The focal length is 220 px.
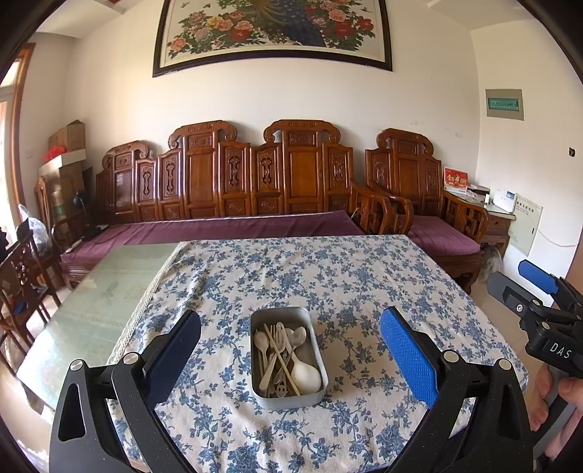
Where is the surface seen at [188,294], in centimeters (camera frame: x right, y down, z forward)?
(-28.6, 13.0, 57.0)

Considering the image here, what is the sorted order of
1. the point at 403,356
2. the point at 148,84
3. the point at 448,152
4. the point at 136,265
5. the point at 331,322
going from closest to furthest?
the point at 403,356 < the point at 331,322 < the point at 136,265 < the point at 148,84 < the point at 448,152

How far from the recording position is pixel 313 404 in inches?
12.15

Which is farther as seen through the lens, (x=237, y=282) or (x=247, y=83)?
(x=247, y=83)

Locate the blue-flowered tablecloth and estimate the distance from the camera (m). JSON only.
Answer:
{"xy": [349, 276], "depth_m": 0.663}

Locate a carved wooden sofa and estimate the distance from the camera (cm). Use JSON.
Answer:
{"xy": [233, 174], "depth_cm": 142.4}

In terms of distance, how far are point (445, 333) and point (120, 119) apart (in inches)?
90.56

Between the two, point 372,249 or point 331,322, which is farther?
point 372,249

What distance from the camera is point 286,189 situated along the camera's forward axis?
1.466 m

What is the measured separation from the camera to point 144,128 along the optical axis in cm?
127.1

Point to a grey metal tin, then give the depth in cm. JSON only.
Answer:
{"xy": [287, 355], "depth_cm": 41.0}

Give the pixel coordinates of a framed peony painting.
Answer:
[273, 32]

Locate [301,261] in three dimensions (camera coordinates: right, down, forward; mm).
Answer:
(35, 45, 739)

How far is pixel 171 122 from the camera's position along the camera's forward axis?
1.287 metres

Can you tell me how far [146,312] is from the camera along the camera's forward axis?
1.616ft

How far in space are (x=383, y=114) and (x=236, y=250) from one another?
144.3 cm

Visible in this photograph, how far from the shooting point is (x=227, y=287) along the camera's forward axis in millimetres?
610

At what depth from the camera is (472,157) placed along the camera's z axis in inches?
57.10

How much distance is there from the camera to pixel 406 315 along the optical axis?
499mm

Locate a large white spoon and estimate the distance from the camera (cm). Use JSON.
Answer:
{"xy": [306, 376], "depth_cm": 34.1}

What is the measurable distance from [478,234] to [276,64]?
1.811 m

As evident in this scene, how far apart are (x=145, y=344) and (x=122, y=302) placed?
0.715 ft
